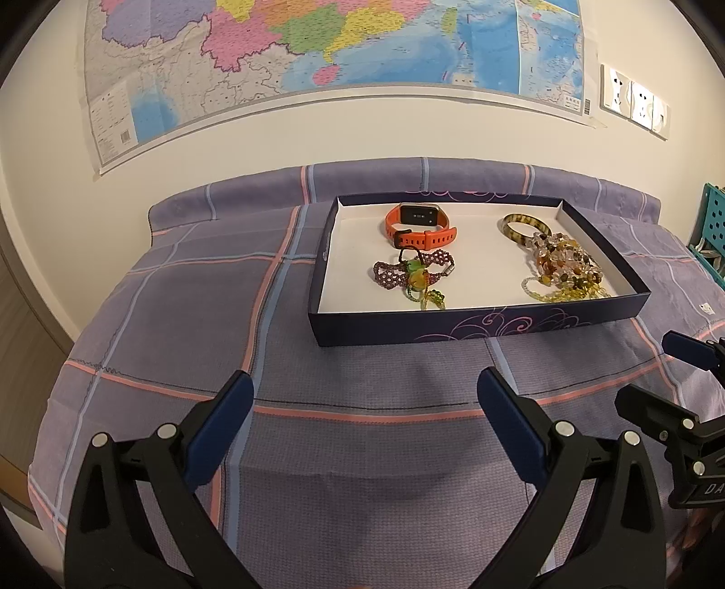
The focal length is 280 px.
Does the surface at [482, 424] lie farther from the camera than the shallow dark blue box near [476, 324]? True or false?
False
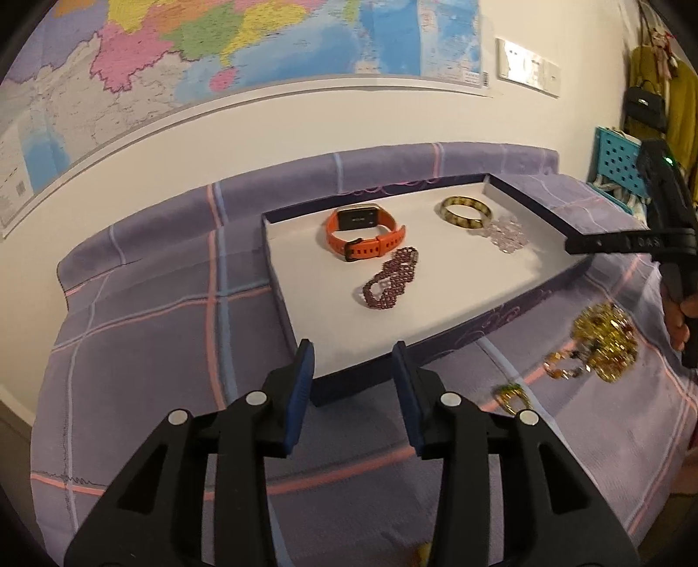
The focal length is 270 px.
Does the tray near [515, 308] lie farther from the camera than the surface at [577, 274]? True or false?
False
